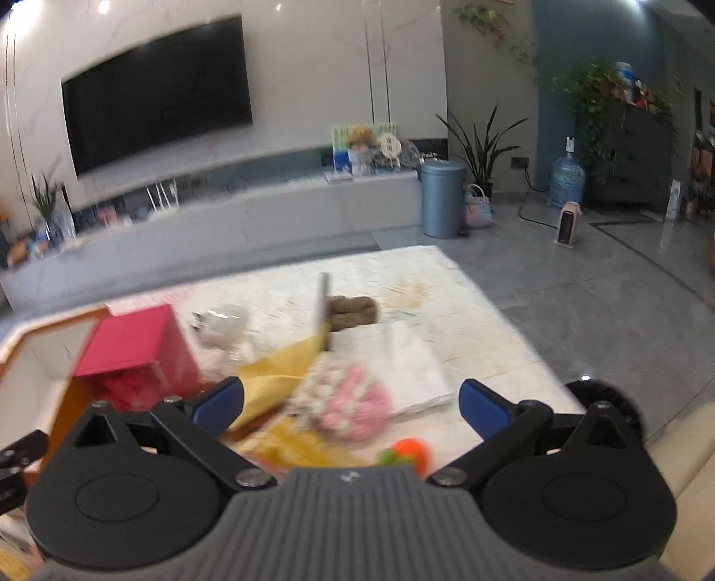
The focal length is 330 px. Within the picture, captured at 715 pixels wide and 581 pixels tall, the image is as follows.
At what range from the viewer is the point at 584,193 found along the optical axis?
212.3cm

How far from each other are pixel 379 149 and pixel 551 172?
1.455 m

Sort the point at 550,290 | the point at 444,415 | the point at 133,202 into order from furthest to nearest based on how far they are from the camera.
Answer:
1. the point at 133,202
2. the point at 550,290
3. the point at 444,415

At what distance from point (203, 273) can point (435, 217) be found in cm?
127.6

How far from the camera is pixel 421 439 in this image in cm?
32.9

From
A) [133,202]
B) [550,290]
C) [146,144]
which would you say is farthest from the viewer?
[133,202]

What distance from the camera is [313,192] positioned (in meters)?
1.725

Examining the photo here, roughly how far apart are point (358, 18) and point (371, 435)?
208.7 cm

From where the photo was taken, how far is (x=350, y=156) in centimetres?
179.8

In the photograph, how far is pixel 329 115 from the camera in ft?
5.698

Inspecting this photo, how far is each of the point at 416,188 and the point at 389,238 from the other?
1.123 ft

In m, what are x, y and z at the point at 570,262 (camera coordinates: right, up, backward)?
(1.112, 0.192, -1.439)

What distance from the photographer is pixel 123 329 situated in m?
0.332

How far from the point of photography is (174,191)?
1715 mm

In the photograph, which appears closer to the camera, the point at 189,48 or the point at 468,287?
the point at 468,287

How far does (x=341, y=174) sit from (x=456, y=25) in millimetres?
1296

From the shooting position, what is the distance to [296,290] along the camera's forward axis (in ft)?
2.006

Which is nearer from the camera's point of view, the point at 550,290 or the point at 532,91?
the point at 550,290

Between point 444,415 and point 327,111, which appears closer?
point 444,415

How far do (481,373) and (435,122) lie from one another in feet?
6.350

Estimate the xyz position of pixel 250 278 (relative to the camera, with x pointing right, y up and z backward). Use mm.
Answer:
(-213, 45, -669)

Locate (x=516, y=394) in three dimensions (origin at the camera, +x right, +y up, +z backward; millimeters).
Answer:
(199, -116, -362)

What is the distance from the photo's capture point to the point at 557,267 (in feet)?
4.571
